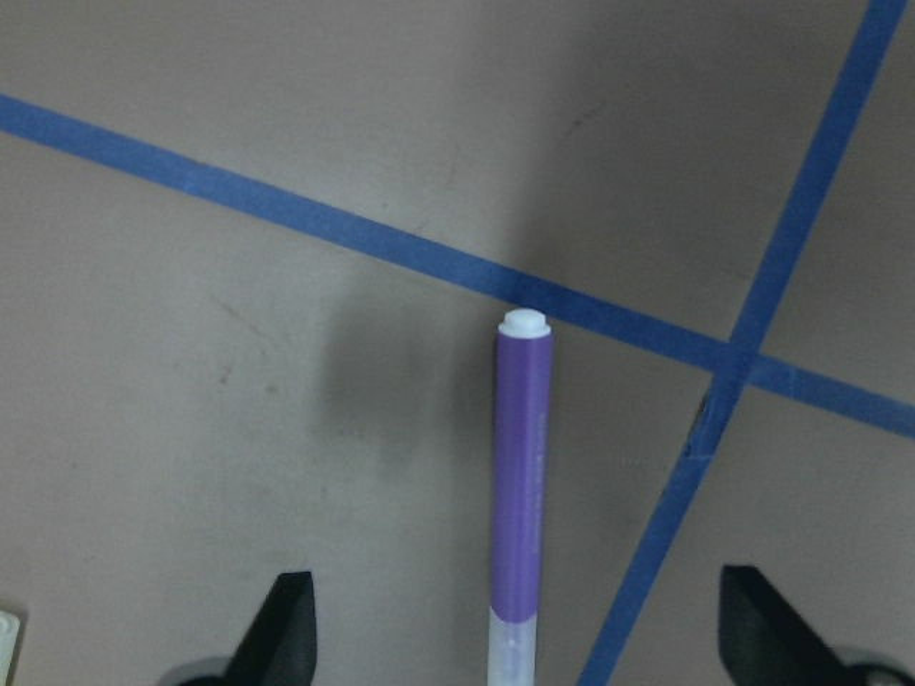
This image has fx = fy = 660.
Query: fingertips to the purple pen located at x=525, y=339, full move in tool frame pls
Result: 0.6 cm right / 5.5 cm up / 4.3 cm forward.
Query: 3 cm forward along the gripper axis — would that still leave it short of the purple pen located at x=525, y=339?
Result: Yes.
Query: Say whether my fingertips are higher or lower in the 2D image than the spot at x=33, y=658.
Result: Higher.
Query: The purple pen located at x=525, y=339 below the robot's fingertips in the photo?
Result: No.
